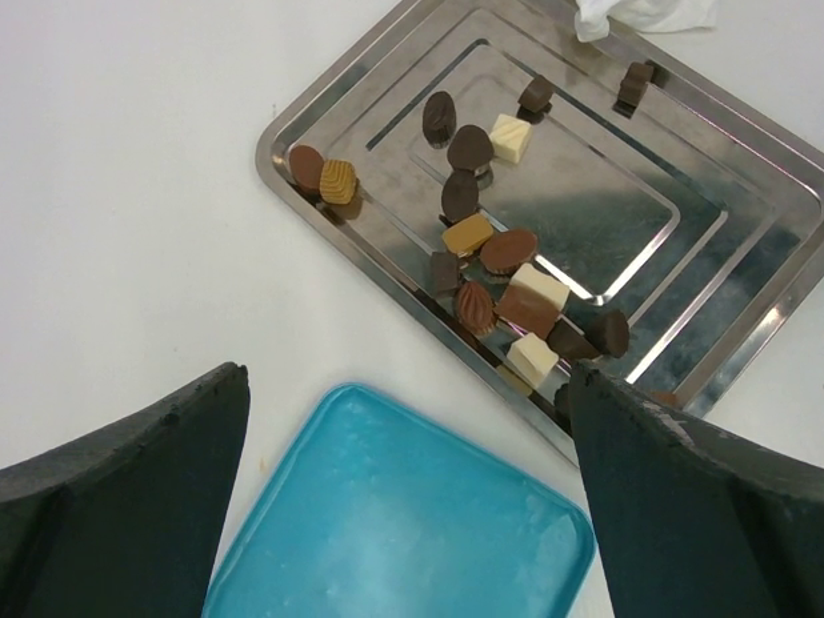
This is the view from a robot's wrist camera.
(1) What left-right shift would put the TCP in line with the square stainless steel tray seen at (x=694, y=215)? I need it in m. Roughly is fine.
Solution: I'd say 0.19 meters right.
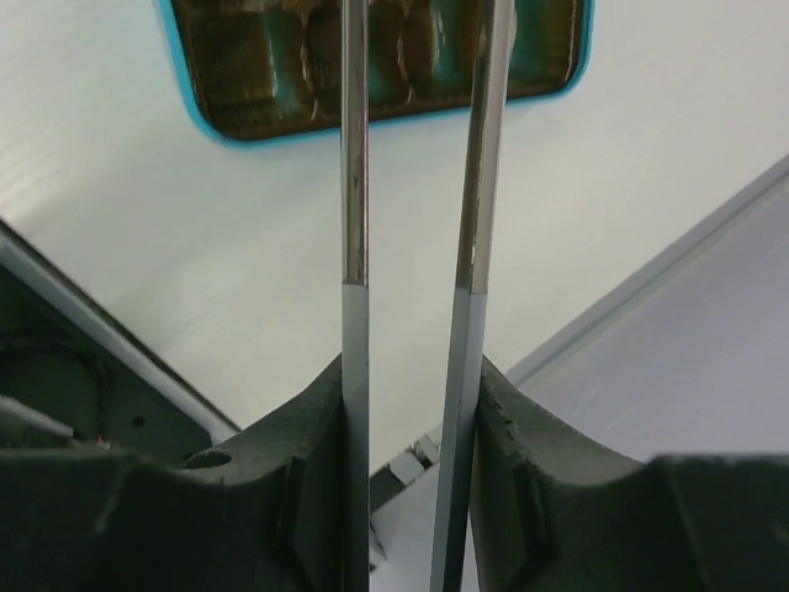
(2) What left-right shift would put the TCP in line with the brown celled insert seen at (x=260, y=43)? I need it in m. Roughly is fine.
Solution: I'd say 0.06 meters left.
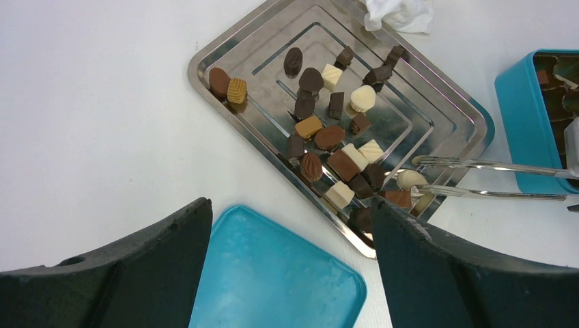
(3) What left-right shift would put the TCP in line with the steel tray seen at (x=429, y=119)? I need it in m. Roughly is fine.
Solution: I'd say 0.18 meters right.
